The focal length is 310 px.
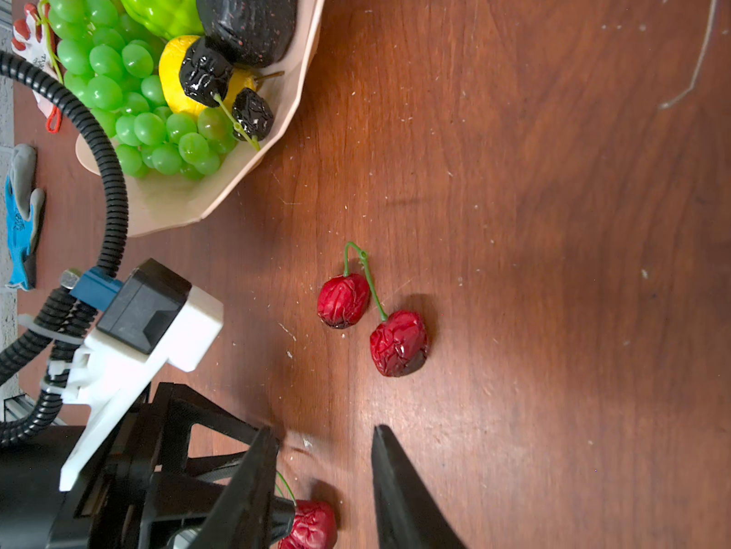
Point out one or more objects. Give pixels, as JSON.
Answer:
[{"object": "fruit bowl", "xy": [187, 204]}]

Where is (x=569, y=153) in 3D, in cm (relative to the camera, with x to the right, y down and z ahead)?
(8.5, -4.8, 14.3)

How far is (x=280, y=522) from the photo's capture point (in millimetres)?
170

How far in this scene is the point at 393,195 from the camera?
176mm

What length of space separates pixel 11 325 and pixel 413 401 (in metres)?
0.84

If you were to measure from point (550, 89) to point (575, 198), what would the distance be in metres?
0.05

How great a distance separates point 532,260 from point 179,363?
0.17 m

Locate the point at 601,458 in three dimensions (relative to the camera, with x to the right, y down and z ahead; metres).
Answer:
(0.095, 0.070, 0.142)

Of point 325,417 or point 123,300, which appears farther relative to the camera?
point 325,417

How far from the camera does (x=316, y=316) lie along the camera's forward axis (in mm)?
201

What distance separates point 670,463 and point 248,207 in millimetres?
251

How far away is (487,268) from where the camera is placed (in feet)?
0.52

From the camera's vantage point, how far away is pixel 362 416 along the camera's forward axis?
188 millimetres

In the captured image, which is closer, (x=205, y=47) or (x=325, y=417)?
(x=205, y=47)

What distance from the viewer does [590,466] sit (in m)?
0.14

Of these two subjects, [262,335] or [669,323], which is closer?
[669,323]

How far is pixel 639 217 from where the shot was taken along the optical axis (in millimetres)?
134

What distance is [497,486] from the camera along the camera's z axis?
15.8 cm
